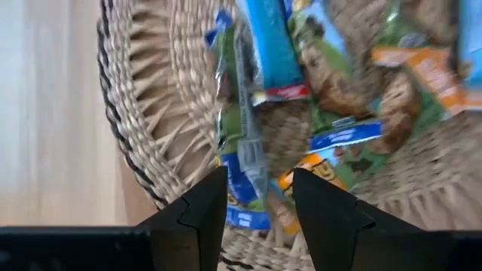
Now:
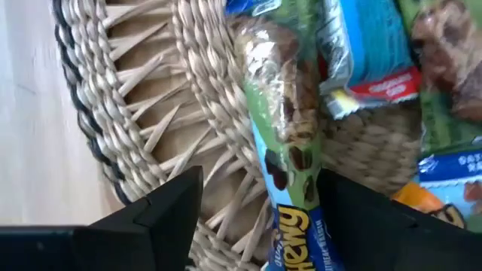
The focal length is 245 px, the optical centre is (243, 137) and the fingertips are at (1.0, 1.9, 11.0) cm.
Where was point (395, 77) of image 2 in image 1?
[293, 86]
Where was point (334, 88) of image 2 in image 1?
[255, 90]
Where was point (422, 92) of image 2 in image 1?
[307, 95]
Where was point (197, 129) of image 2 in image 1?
[181, 118]
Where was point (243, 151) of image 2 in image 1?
[209, 133]
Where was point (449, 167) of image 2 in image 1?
[325, 140]
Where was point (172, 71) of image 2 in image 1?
[168, 82]
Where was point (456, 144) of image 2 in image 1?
[324, 125]
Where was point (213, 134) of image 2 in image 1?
[191, 121]
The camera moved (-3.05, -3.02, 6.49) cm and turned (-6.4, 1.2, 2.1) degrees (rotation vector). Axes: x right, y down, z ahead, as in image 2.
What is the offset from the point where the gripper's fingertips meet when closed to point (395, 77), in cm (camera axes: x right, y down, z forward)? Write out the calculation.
Same point in image 1: (293, 86)
Lens distortion: small
Without the rotation = (293, 86) rotated by (6.4, -1.2, -2.1) degrees = (287, 55)
Disparity in x = 287 - 395 = -108 px
Pixels from centre = 287 - 243 = 44 px
Depth = (focal length · move right - pixels from centre · move ahead) / disparity = (245 · (-3.05) - 44 · 6.49) / (-108) = (-747.25 - 285.56) / (-108) = -1032.81 / (-108) = 9.6 cm
Right of the camera = (x - centre x) · depth / focal length = (395 - 243) · 9.6 / 245 = 6.0 cm
Down from the camera = (y - centre y) · depth / focal length = (77 - 137) · 9.6 / 245 = -2.4 cm
From the fingertips = (right, down, depth) - fingertips = (6.0, -2.4, 9.6) - (1.0, 1.9, 11.0) = (5.0, -4.3, -1.4) cm
Between the fingers? no
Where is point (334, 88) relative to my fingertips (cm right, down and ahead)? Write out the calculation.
Same point in image 1: (255, 90)
Lens distortion: small
Without the rotation = (255, 90) rotated by (6.4, -1.2, -2.1) degrees = (248, 61)
Disparity in x = 248 - 334 = -86 px
Pixels from centre = 248 - 243 = 5 px
Depth = (focal length · move right - pixels from centre · move ahead) / disparity = (245 · (-3.05) - 5 · 6.49) / (-86) = (-747.25 - 32.45) / (-86) = -779.7 / (-86) = 9.1 cm
Right of the camera = (x - centre x) · depth / focal length = (334 - 243) · 9.1 / 245 = 3.4 cm
Down from the camera = (y - centre y) · depth / focal length = (88 - 137) · 9.1 / 245 = -1.8 cm
From the fingertips = (right, down, depth) - fingertips = (3.4, -1.8, 9.1) - (1.0, 1.9, 11.0) = (2.4, -3.7, -1.9) cm
Between the fingers? no
